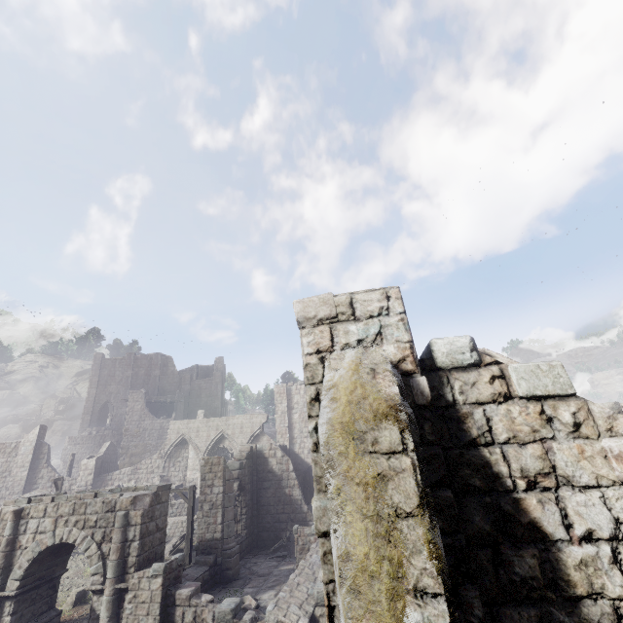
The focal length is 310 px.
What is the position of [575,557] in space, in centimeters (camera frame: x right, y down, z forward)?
(234, 217, 275)

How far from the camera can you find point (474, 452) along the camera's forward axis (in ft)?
10.5

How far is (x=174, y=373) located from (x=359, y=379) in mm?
56929

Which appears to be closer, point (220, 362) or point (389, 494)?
point (389, 494)

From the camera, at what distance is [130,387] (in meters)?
51.4

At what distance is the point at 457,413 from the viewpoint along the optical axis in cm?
338

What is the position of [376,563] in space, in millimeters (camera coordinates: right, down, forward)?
(415, 1612, 1995)

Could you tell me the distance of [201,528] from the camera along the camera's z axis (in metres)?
15.5

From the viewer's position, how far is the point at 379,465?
7.89 ft

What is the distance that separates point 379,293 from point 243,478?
64.2ft

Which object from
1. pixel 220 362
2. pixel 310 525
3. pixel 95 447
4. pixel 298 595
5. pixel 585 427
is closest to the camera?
pixel 585 427

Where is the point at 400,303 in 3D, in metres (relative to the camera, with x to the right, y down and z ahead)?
(1.06, -0.10, 3.71)

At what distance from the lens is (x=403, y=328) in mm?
3580

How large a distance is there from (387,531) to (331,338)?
2.04m

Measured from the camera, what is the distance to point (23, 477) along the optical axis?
2848cm

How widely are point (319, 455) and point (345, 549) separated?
1150mm

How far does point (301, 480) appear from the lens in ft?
97.3

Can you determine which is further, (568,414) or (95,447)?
(95,447)

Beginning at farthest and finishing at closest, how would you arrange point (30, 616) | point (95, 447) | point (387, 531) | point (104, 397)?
point (104, 397) > point (95, 447) > point (30, 616) > point (387, 531)

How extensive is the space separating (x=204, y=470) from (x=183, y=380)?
39902 mm

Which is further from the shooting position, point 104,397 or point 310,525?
point 104,397

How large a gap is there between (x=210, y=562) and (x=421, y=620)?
16671 mm

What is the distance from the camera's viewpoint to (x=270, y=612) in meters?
9.82
